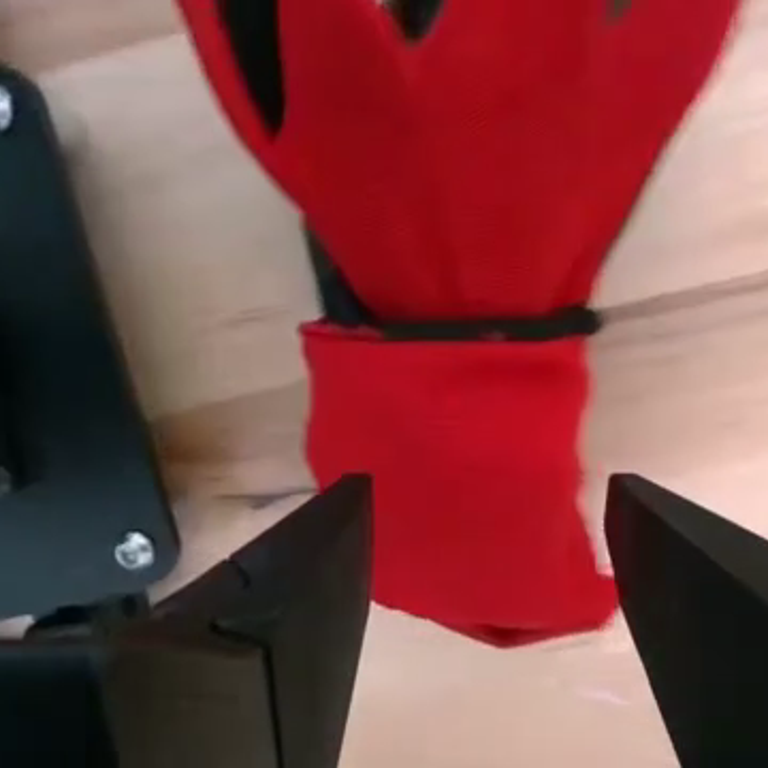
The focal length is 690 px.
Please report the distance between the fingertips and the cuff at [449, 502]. 5.0 centimetres.
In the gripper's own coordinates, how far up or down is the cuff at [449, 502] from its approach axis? 2.3 centimetres down.
